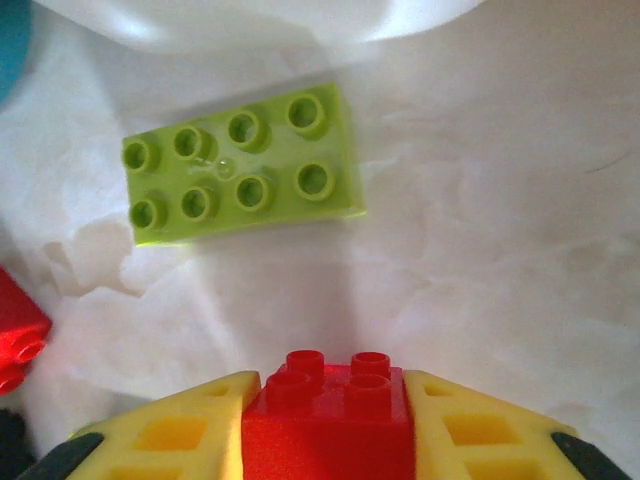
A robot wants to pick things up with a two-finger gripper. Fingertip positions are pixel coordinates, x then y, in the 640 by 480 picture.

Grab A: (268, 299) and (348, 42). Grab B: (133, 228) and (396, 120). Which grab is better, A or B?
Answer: B

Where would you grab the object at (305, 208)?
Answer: [[239, 87], [262, 272]]

